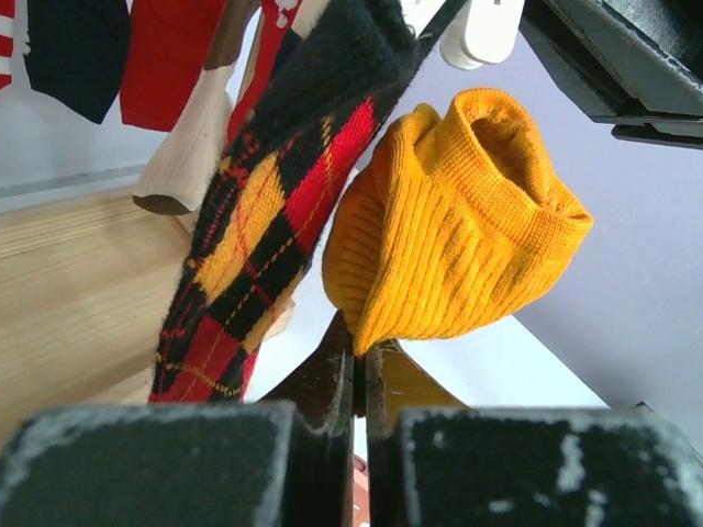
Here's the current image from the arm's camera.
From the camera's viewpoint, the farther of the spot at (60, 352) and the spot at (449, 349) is the spot at (449, 349).
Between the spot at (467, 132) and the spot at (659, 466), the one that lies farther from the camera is the spot at (467, 132).
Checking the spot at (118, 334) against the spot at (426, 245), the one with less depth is the spot at (426, 245).
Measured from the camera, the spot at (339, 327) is 0.125 meters away.
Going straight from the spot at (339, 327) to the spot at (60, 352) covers 0.432 meters.
